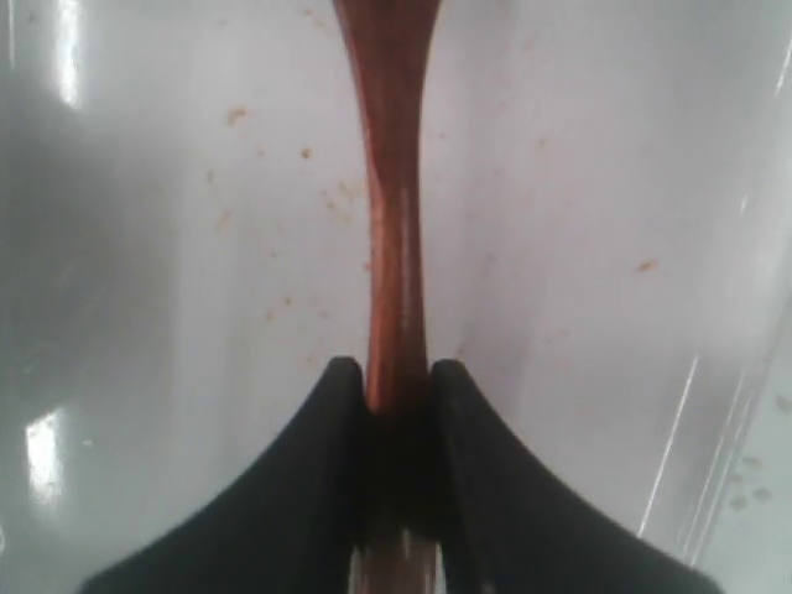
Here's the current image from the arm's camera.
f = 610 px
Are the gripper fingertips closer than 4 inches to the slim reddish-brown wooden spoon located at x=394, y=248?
yes
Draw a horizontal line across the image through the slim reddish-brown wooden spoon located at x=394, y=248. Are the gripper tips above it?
no
